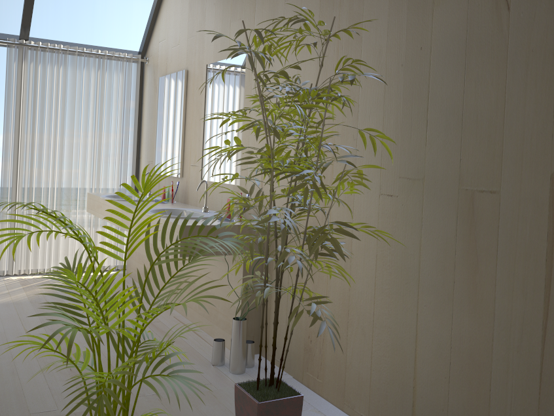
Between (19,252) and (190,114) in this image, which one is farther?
(19,252)

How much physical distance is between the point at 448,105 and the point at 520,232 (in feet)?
1.84

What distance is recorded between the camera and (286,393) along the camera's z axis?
2.28 m

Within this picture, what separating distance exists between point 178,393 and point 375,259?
1.18m

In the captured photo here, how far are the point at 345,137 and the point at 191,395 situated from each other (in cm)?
145

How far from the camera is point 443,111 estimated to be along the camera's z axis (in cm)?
224

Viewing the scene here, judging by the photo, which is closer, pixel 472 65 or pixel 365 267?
pixel 472 65

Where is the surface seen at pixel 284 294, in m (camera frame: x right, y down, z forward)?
(0.04, 0.48, 3.28)

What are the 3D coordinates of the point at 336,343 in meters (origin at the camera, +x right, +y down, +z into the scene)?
(0.29, 0.65, 2.86)

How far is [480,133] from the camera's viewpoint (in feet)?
6.88

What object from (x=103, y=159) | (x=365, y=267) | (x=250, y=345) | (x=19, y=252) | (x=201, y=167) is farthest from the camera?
(x=103, y=159)

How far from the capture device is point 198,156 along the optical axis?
4368mm

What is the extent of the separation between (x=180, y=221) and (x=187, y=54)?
1777mm

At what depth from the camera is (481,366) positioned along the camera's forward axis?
2.12 m

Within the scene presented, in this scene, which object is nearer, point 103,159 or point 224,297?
point 224,297

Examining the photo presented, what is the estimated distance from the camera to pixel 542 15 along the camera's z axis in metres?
1.87

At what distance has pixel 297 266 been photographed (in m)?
3.16

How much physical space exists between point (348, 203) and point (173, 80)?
2.58 meters

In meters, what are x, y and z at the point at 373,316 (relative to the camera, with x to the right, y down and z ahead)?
(0.42, 0.47, 2.62)

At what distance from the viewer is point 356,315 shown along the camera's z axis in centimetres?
272

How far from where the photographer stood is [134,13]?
585 inches

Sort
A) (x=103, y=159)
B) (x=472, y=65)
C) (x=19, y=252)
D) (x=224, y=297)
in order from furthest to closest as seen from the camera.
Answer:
(x=103, y=159), (x=19, y=252), (x=224, y=297), (x=472, y=65)

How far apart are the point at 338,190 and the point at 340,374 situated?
109 cm
